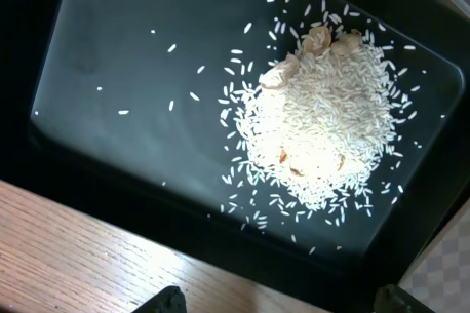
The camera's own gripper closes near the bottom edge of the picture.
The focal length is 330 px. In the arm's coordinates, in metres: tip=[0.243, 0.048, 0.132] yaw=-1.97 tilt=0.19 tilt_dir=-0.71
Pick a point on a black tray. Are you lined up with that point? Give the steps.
Black tray: pixel (89, 157)
Where the gripper would land: (265, 178)
Gap right in the image ≈ -0.117 m
Gap up in the image ≈ 0.015 m
Image right, in the arm's axes = (cos(yaw), sin(yaw)) = (cos(-1.97), sin(-1.97)) = (-0.389, -0.921)
Image up, in the arm's axes = (-sin(yaw), cos(yaw)) = (0.921, -0.389)
Move = gap right × image right + gap up × image up = -0.117 × (-0.389, -0.921) + 0.015 × (0.921, -0.389) = (0.059, 0.102) m
Goal = tip + move = (0.243, 0.048) + (0.059, 0.102) = (0.302, 0.150) m
Length of the move = √(0.059² + 0.102²) = 0.118 m
Lined up (within 0.02 m)? 0.118 ≥ 0.02, so no
